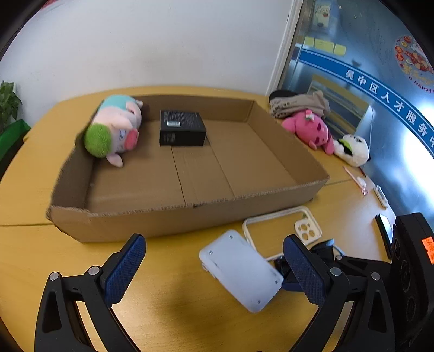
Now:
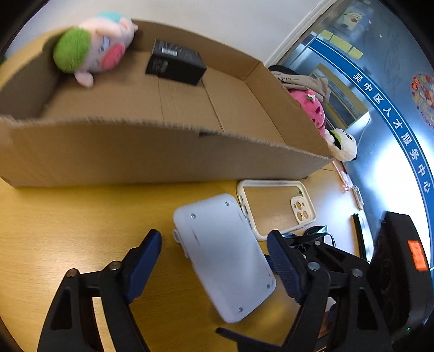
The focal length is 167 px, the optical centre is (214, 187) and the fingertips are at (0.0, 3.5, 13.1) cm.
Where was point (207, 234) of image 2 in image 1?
[223, 261]
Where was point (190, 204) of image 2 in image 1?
[208, 245]
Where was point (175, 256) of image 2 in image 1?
[207, 279]
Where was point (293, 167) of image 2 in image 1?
[292, 198]
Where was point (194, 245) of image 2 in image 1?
[217, 270]
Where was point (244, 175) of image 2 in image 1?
[249, 214]
